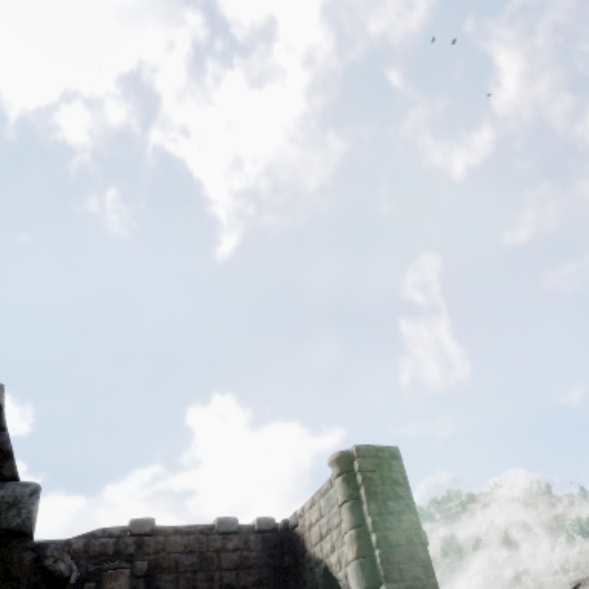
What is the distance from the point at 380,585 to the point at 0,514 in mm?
7827

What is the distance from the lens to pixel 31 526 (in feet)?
14.1

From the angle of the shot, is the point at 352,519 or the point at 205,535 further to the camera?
the point at 205,535

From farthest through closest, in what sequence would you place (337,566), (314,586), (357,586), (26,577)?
(314,586) > (337,566) > (357,586) > (26,577)

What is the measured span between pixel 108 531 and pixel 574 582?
433 inches

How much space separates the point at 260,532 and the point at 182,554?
2269mm

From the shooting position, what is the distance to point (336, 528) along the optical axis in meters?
11.9

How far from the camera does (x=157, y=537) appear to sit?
1327 centimetres

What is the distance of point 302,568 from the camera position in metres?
13.2

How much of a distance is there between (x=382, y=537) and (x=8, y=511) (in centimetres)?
787

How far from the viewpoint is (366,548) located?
10.1m

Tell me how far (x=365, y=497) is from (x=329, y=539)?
2.38m

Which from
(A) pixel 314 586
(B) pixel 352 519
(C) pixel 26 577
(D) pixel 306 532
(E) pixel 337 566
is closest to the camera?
(C) pixel 26 577

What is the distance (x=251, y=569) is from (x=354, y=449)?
5.23 metres

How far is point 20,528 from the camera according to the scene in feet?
13.9

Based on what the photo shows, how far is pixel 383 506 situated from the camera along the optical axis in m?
10.5

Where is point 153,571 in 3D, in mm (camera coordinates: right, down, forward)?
(-3500, 7039, 12701)

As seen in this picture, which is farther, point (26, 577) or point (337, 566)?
point (337, 566)

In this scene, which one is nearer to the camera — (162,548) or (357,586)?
(357,586)

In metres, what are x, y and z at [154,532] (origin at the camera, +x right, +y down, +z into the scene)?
(-3.61, 6.33, 13.32)

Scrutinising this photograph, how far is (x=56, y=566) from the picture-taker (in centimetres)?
415

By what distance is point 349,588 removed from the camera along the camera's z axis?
1090cm

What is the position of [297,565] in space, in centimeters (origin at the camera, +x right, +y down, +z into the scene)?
(18, 753, 1346)
